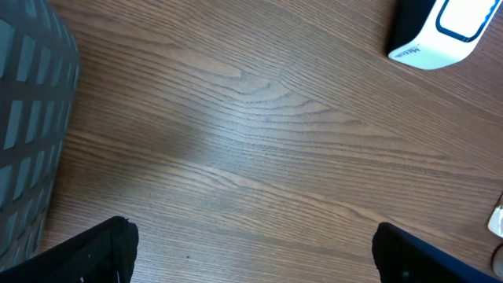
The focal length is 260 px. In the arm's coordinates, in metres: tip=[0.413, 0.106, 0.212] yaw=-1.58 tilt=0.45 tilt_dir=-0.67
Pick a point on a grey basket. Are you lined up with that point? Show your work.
Grey basket: at (31, 118)
Going straight down, the gripper lands at: (199, 151)
Error right in the picture ≈ -0.111 m
Error up in the picture ≈ 0.040 m
Picture right, in the arm's axes = (cos(yaw), sin(yaw)) = (cos(-1.58), sin(-1.58)) = (-0.009, -1.000)
Picture up, in the arm's axes = (-sin(yaw), cos(yaw)) = (1.000, -0.009)
Move = error right · picture right + error up · picture up = -0.111 · (-0.009, -1.000) + 0.040 · (1.000, -0.009) = (0.041, 0.111) m
Target = tip + move = (0.413, 0.106) + (0.041, 0.111) = (0.454, 0.217) m
Length of the move = √(0.041² + 0.111²) = 0.118 m
Lined up (within 0.02 m)? 0.118 ≥ 0.02, so no
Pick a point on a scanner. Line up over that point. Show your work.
Scanner: at (444, 31)
Going straight down, the gripper lands at: (199, 151)
Error right in the picture ≈ 0.284 m
Error up in the picture ≈ 0.146 m
Picture right, in the arm's axes = (cos(yaw), sin(yaw)) = (cos(-1.58), sin(-1.58)) = (-0.009, -1.000)
Picture up, in the arm's axes = (-sin(yaw), cos(yaw)) = (1.000, -0.009)
Move = error right · picture right + error up · picture up = 0.284 · (-0.009, -1.000) + 0.146 · (1.000, -0.009) = (0.143, -0.285) m
Target = tip + move = (0.413, 0.106) + (0.143, -0.285) = (0.556, -0.179) m
Length of the move = √(0.143² + (-0.285)²) = 0.319 m
Lined up already (within 0.02 m)? 0.319 ≥ 0.02, so no
